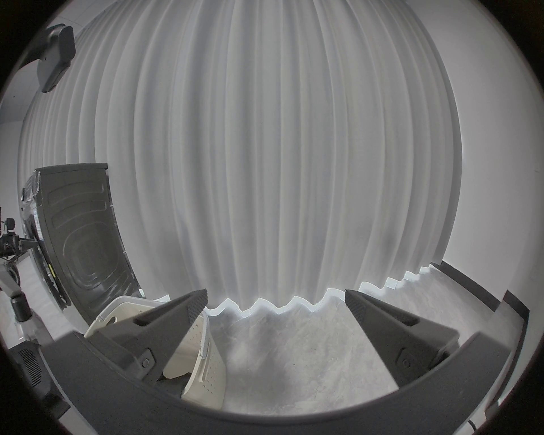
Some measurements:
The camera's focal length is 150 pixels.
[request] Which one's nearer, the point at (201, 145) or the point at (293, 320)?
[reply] The point at (201, 145)
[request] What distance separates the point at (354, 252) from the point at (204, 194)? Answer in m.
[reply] 0.776 m
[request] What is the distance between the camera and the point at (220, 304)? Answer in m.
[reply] 0.743 m
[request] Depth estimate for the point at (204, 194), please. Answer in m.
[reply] 0.581 m
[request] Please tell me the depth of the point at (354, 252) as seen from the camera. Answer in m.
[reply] 0.703 m
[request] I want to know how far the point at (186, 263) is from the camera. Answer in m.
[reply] 0.710 m
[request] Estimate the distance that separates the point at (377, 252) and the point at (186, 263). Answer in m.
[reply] 1.078 m
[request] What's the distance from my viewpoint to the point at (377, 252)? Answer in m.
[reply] 0.730 m
